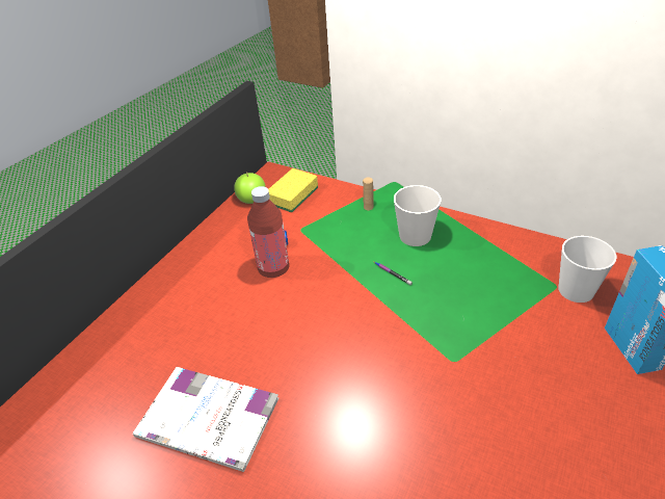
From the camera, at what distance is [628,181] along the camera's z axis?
4.326ft

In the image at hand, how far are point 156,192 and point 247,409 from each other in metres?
0.47

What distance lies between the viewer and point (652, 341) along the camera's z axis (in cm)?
80.0

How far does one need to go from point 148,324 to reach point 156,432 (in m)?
0.23

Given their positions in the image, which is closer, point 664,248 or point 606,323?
point 664,248

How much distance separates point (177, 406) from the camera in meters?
0.84

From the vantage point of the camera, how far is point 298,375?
88.4cm

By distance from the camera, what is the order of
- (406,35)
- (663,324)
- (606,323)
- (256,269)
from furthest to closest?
(406,35) > (256,269) > (606,323) > (663,324)

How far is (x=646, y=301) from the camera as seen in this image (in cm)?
79.7

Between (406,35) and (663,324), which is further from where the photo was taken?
(406,35)

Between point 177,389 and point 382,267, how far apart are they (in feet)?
1.41

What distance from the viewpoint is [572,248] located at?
96.5 centimetres

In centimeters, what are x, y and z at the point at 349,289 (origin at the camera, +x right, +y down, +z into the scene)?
(3.2, 7.4, 102.1)

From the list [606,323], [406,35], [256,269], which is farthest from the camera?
[406,35]

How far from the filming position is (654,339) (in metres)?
0.80

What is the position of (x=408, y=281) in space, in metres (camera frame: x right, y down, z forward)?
(0.141, 0.058, 1.017)

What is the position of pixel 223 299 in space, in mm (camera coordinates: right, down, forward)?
(-201, 93, 1020)

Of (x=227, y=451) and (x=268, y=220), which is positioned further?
(x=268, y=220)

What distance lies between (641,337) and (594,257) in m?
0.18

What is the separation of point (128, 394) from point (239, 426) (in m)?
0.20

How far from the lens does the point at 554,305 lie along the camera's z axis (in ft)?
3.16

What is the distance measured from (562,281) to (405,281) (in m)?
0.27

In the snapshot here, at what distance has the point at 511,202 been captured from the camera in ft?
4.96
